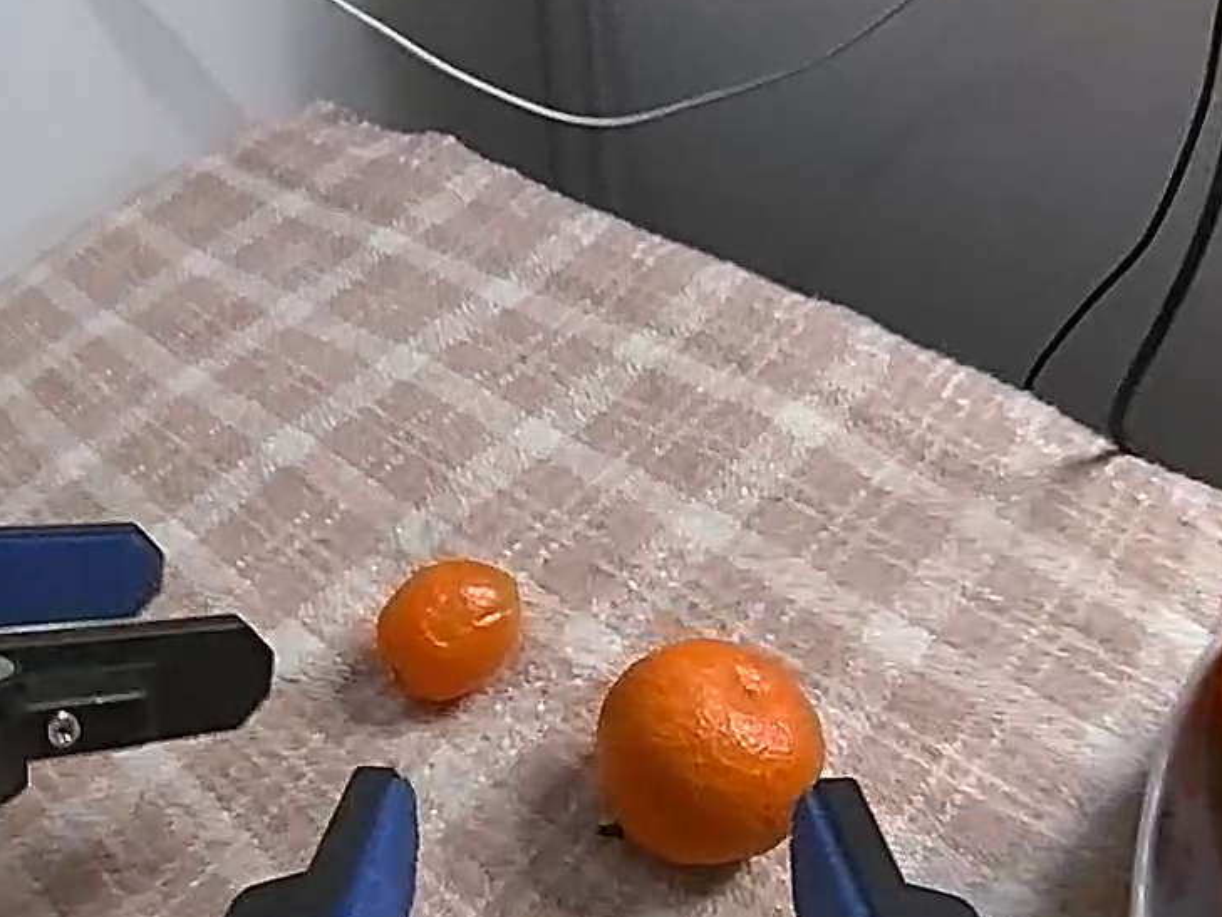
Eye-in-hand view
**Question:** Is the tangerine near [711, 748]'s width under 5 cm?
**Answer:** Yes.

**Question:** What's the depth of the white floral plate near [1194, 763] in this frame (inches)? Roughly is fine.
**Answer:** Around 5 in.

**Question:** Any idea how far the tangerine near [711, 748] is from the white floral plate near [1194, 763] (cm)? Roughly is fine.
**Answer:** Around 8 cm.

